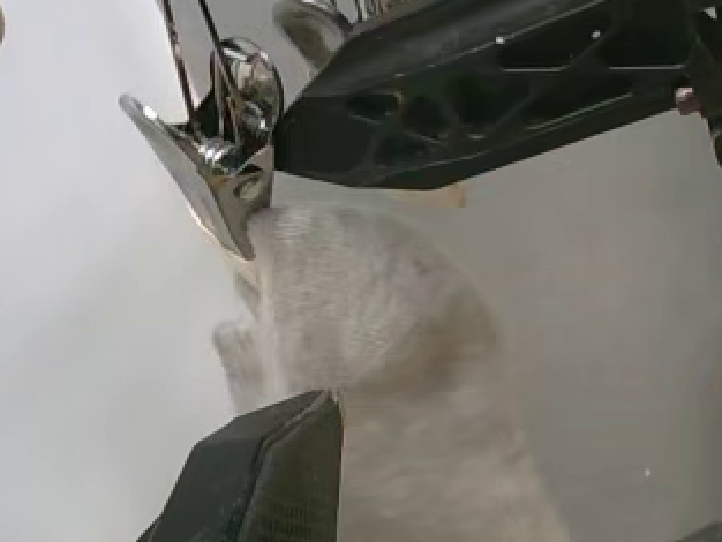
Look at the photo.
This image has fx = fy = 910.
From where the picture was taken, the spot at 430,35 is about 136 mm away.
Depth-wise, the spot at 557,31 exceeds the spot at 275,520 by 50 mm.
The spot at 222,231 lies at roughly 158 mm from the camera.
